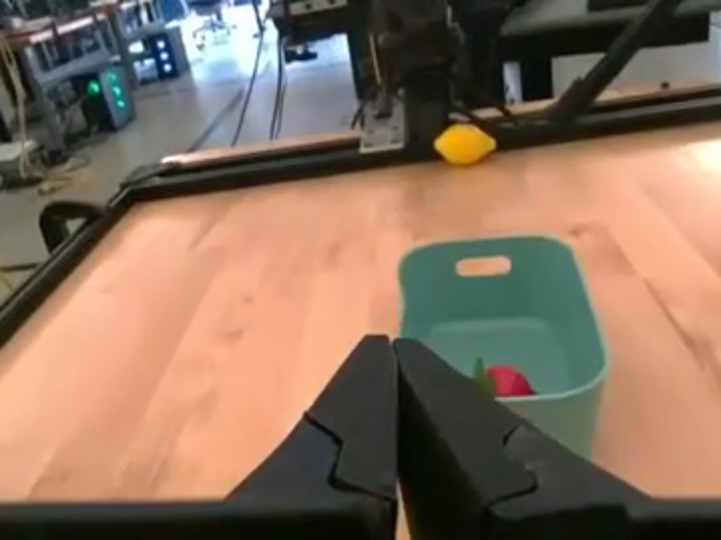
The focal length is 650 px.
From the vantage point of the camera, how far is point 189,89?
5124mm

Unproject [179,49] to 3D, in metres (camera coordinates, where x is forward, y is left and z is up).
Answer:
(4.938, 1.397, 1.707)

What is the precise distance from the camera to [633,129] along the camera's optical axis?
715 mm

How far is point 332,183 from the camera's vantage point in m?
0.728

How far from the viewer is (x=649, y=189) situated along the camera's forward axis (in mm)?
580

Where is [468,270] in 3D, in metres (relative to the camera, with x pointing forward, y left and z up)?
(0.429, -0.071, 0.000)

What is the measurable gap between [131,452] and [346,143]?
19.63 inches

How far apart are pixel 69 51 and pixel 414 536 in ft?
16.767

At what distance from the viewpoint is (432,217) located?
23.81 inches

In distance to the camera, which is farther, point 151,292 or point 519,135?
point 519,135

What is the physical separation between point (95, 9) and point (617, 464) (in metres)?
5.022

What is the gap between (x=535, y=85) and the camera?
1.093 meters

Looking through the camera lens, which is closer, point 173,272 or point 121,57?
point 173,272

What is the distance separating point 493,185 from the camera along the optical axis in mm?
645

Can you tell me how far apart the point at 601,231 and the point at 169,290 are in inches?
14.30

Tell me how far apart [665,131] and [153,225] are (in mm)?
562

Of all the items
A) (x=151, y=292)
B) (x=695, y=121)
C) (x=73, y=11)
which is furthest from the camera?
(x=73, y=11)

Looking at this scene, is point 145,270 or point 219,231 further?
point 219,231

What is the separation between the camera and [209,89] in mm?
5090

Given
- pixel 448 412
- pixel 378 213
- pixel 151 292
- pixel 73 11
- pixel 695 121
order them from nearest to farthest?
pixel 448 412, pixel 151 292, pixel 378 213, pixel 695 121, pixel 73 11

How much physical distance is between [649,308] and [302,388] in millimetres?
228

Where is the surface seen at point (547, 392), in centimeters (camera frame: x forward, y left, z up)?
(36.2, -10.3, -6.7)

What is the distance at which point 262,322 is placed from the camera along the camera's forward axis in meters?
0.486
